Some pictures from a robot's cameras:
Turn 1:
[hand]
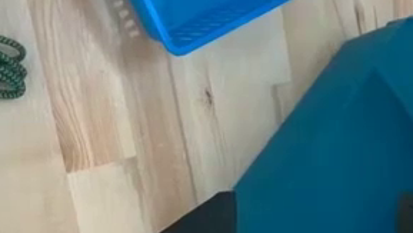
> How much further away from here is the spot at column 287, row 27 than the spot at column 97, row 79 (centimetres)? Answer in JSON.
{"value_cm": 6.0}
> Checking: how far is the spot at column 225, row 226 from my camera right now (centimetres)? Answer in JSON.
{"value_cm": 8.9}
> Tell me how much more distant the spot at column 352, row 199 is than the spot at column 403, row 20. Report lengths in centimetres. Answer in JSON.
{"value_cm": 6.7}
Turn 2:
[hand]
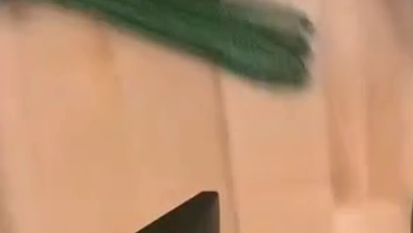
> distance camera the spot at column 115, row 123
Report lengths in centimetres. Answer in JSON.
{"value_cm": 20.1}
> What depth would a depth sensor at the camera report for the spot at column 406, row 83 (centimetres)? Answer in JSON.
{"value_cm": 20.0}
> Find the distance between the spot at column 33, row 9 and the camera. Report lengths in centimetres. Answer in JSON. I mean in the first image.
{"value_cm": 28.6}
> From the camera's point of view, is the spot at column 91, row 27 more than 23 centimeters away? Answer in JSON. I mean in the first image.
{"value": true}
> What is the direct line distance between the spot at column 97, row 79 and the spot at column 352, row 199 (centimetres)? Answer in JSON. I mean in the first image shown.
{"value_cm": 23.5}
